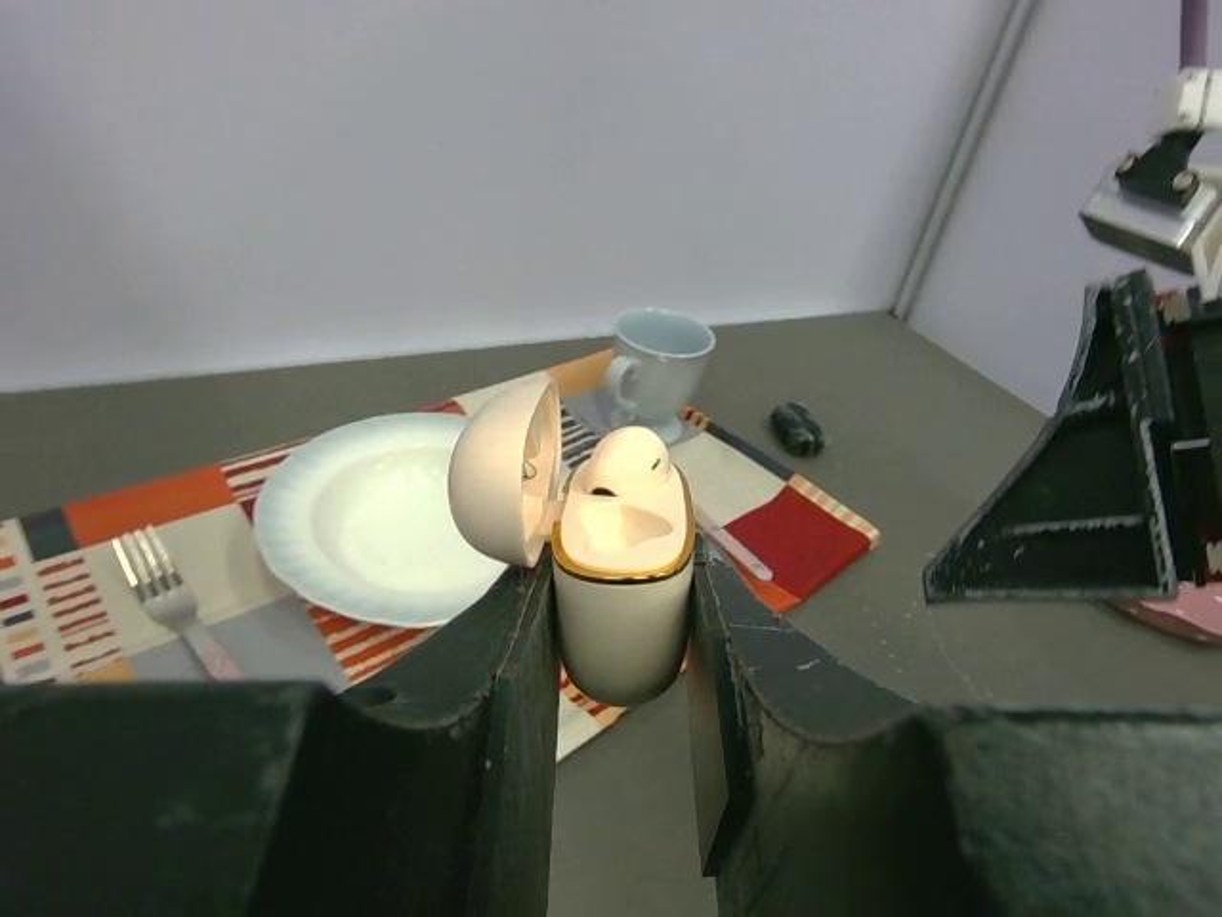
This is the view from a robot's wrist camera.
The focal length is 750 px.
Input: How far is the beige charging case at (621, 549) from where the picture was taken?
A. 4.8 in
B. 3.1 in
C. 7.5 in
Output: A.
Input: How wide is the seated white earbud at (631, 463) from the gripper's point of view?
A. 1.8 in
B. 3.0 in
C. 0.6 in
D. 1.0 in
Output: C.
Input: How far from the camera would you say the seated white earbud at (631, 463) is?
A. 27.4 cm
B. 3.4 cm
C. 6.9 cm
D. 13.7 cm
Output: D.
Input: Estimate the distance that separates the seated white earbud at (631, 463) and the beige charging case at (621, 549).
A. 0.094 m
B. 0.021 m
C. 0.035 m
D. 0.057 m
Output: B.
